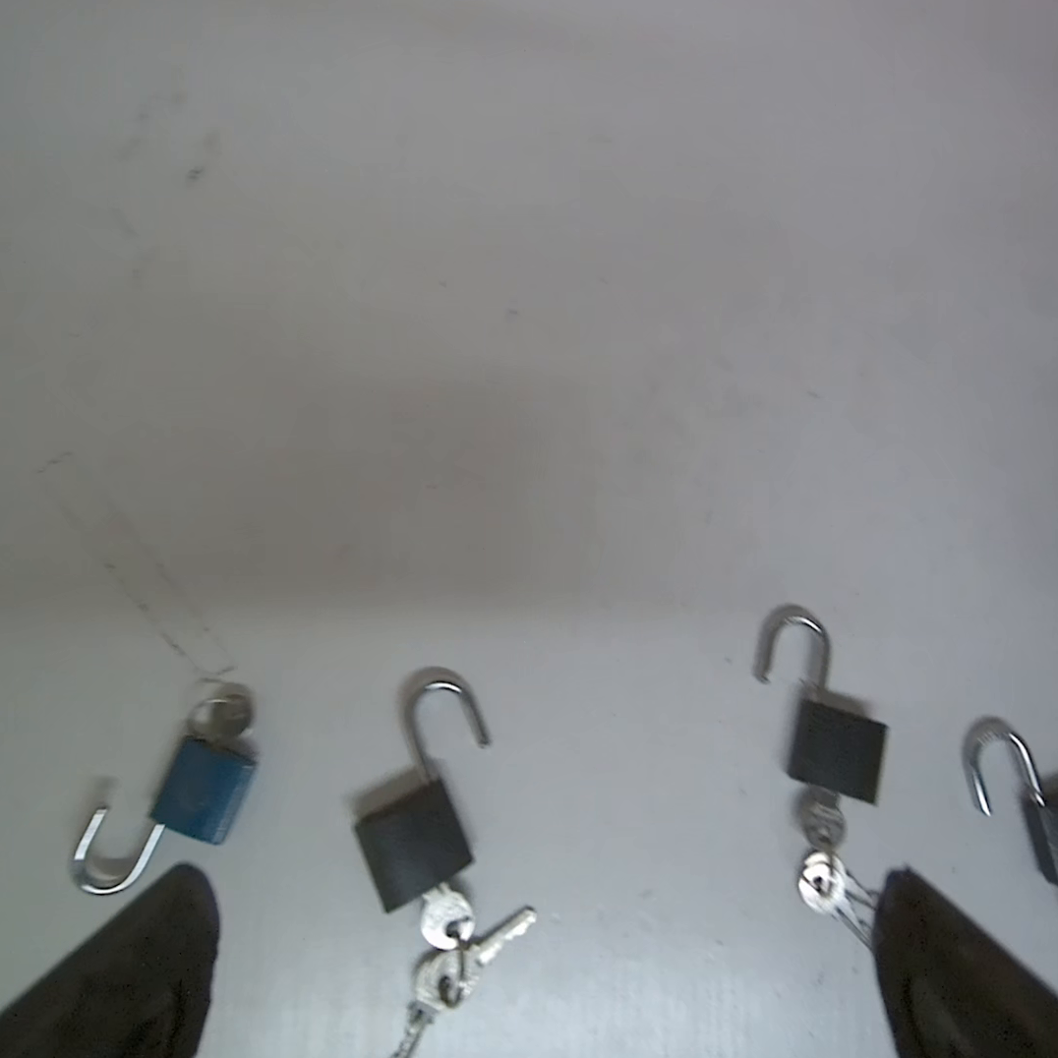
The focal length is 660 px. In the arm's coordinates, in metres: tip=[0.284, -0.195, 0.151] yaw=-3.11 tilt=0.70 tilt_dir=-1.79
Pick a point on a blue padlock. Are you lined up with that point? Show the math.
Blue padlock: pixel (203, 793)
Going straight down, the gripper lands at: (459, 777)
Gap right in the image: about -0.081 m
Gap up in the image: about -0.001 m
Image right, in the arm's axes = (cos(yaw), sin(yaw)) = (cos(-3.11), sin(-3.11)) = (-1.000, -0.032)
Image up, in the arm's axes = (-sin(yaw), cos(yaw)) = (0.032, -1.000)
Move = gap right * image right + gap up * image up = -0.081 * (-1.000, -0.032) + (-0.001) * (0.032, -1.000) = (0.081, 0.004) m
Target = tip + move = (0.284, -0.195) + (0.081, 0.004) = (0.365, -0.191) m
Length of the move = sqrt(0.081^2 + 0.004^2) = 0.081 m
Lined up (within 0.02 m)? 0.081 >= 0.02, so no
